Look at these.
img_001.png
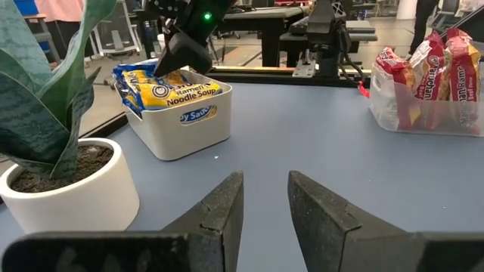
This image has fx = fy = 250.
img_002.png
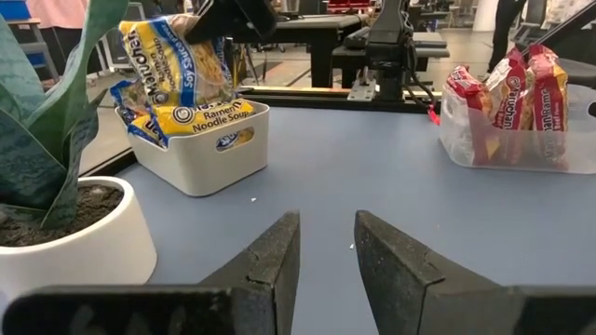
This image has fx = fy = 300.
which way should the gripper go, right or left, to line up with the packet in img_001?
right
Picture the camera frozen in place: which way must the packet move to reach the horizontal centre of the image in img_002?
right
